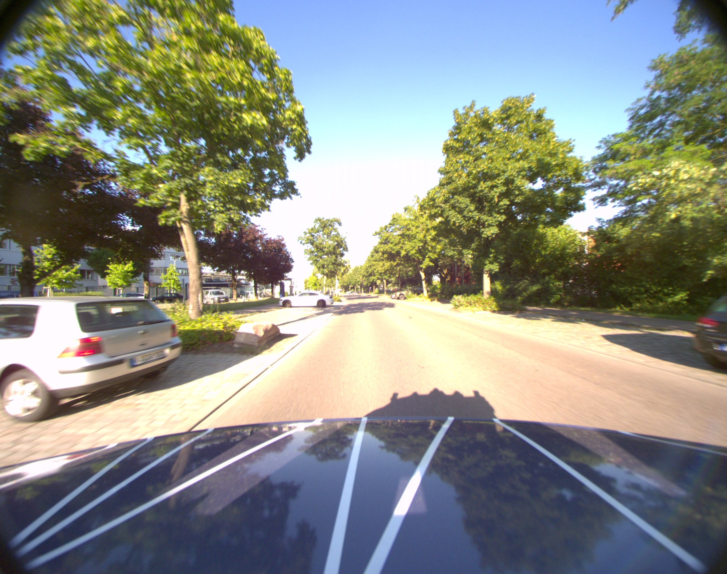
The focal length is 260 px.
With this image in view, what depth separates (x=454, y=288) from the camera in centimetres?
3471

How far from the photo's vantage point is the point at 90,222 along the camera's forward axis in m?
13.0

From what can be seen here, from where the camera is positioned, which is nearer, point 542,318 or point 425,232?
point 542,318

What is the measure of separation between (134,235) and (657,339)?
2614 cm

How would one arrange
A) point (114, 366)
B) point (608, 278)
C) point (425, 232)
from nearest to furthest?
point (114, 366) → point (608, 278) → point (425, 232)

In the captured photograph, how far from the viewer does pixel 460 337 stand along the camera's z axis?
343 inches

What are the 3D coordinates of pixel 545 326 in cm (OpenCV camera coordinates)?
(757, 156, 1073)

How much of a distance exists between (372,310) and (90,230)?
17.0 meters

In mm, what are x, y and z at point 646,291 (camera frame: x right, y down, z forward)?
(13995, 71, 12696)

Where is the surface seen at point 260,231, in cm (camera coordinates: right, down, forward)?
(-1607, -885, 3911)

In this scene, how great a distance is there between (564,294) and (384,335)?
16.7 m

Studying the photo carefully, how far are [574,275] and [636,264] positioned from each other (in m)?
4.83

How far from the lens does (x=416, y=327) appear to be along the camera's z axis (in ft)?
35.9

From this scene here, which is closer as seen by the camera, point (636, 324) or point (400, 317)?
point (636, 324)

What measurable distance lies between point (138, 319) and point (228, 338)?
10.1 feet

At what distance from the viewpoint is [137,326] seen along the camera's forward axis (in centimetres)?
407

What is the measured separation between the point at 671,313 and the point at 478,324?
8.77 m

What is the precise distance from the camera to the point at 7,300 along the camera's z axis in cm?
2021

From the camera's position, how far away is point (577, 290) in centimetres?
1839

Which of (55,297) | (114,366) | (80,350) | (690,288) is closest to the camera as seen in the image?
(80,350)

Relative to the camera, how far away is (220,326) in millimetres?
7287

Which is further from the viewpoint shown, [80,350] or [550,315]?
[550,315]

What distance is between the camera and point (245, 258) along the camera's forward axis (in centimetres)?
3196
